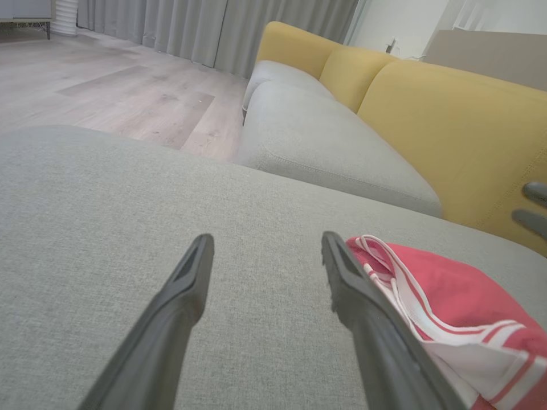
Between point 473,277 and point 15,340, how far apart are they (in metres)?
0.392

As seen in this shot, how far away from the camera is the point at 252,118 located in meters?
1.018

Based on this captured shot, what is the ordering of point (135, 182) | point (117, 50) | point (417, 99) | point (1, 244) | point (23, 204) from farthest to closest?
point (117, 50), point (417, 99), point (135, 182), point (23, 204), point (1, 244)

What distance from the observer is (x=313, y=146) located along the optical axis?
0.731m

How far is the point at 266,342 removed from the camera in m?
0.205

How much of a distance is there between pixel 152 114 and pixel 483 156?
154.4 centimetres

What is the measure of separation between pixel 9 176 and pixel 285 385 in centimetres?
33.5

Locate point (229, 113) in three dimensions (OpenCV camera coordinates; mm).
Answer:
(-322, -667, 2044)

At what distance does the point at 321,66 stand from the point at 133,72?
1668 millimetres

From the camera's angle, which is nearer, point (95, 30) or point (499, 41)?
point (499, 41)

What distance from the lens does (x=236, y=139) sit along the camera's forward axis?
5.405 feet

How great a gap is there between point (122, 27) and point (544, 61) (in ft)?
12.946

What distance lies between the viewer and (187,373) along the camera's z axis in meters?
0.170

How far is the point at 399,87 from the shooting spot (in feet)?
4.225

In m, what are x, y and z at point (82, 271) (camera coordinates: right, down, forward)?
(-0.147, 0.051, 0.206)

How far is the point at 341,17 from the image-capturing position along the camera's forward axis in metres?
3.318

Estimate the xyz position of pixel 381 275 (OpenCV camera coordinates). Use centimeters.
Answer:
(9.6, 6.3, 24.7)

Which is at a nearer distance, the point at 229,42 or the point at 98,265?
the point at 98,265

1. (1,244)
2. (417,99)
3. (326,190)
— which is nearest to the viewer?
(1,244)

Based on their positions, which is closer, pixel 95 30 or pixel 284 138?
pixel 284 138

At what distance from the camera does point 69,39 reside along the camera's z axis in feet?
8.408

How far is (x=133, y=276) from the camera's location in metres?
0.215

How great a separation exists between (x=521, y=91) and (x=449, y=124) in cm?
19.6
